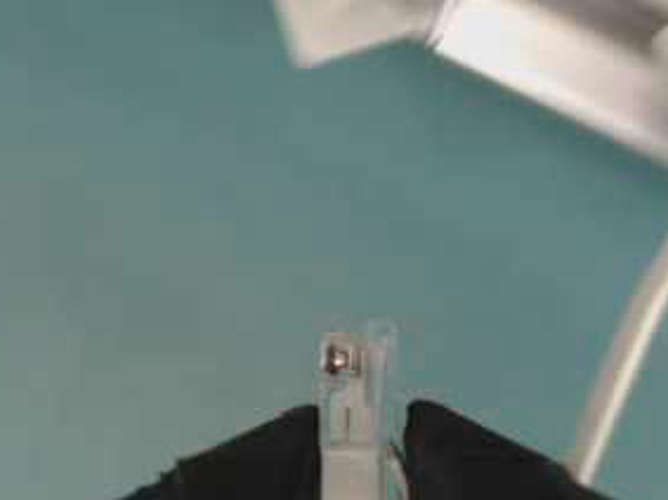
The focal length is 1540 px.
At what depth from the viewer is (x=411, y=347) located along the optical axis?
0.25 metres

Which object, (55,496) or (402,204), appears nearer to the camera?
(402,204)

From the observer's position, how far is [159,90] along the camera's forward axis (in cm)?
26.6

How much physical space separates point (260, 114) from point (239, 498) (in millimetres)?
151

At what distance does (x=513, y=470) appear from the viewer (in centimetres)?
12.0

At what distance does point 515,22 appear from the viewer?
0.669 ft

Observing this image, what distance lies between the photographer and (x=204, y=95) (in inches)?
10.34

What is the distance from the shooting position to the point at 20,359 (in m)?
0.29

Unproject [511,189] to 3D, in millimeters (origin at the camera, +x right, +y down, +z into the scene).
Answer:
(28, -9, 242)

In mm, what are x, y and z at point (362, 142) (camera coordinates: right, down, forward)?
(5, -17, 251)

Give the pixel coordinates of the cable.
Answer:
(636, 336)

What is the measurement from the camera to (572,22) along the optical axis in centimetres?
20.2

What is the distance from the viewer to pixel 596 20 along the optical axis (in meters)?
0.20

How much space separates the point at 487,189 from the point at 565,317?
24 millimetres

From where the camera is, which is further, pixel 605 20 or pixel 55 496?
pixel 55 496
